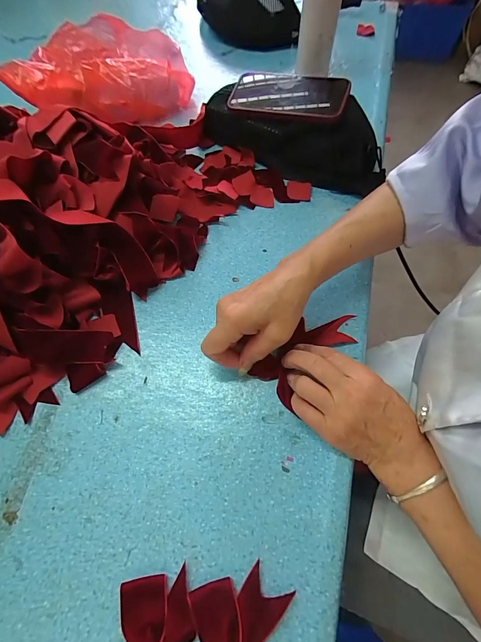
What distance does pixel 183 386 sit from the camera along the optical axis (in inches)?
13.89

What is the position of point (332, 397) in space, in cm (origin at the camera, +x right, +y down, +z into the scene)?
(8.4, 7.0, 29.3)

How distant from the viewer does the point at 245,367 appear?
1.107 feet

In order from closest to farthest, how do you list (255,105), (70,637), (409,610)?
(70,637) → (409,610) → (255,105)

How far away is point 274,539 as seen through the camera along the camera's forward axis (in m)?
0.29

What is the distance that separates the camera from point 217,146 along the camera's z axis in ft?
1.70

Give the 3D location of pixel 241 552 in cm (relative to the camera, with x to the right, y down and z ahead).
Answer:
(0.1, 21.1, 28.7)

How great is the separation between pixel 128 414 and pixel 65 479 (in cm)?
8.4

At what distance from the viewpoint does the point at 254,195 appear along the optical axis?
1.558 ft

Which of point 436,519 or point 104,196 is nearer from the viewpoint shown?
point 436,519

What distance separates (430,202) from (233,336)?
0.23 meters

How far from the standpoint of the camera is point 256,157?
0.49m

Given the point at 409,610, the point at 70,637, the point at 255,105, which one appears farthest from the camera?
the point at 255,105

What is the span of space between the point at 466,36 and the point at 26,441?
256.5cm

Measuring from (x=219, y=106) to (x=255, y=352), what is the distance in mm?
402

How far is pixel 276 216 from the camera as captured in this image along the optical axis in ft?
1.50

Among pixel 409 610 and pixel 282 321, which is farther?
pixel 409 610

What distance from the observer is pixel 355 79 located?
58.5 centimetres

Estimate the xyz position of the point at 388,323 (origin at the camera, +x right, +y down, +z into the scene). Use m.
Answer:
(0.556, 0.012, 1.213)

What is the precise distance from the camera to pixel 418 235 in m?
0.35

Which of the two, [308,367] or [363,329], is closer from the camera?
[308,367]

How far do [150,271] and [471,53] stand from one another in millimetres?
2373

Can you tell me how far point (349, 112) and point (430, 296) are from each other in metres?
0.91
